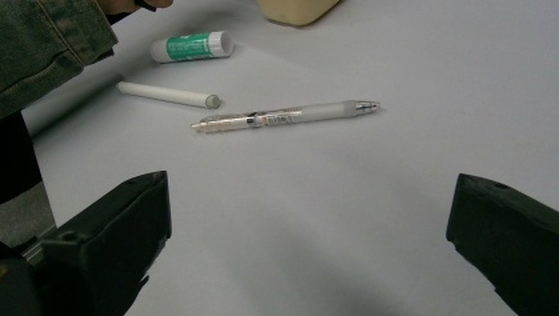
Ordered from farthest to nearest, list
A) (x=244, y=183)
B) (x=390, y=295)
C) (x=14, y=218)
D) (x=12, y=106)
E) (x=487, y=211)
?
(x=14, y=218), (x=12, y=106), (x=244, y=183), (x=390, y=295), (x=487, y=211)

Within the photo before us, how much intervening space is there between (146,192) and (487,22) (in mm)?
266

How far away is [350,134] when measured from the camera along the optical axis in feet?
0.640

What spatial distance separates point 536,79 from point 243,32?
26.6cm

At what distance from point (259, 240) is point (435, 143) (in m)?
0.118

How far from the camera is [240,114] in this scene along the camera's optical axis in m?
0.230

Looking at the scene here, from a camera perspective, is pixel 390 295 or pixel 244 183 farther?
pixel 244 183

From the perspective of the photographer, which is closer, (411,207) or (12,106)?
(411,207)

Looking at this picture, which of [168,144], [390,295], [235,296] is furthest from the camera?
[168,144]

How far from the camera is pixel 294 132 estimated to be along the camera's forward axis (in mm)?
211

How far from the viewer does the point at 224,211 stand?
0.614ft

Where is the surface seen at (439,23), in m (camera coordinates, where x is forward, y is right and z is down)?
(0.236, 0.131, -0.110)

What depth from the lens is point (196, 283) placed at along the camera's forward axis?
163 millimetres

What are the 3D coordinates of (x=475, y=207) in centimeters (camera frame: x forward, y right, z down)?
(6.7, 4.5, 1.1)

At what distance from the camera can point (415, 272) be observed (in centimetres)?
13.4

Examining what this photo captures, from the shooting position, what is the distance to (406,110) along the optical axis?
193 mm

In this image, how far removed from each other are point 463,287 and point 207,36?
0.293 metres

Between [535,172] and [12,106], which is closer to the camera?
[535,172]

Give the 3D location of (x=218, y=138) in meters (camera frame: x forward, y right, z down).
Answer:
(0.233, -0.049, -0.016)

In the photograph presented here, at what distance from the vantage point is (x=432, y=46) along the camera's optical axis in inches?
8.74

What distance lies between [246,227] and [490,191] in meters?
0.135

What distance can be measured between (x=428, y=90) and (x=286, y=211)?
0.127 meters

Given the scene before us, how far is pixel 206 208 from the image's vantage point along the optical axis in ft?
0.634
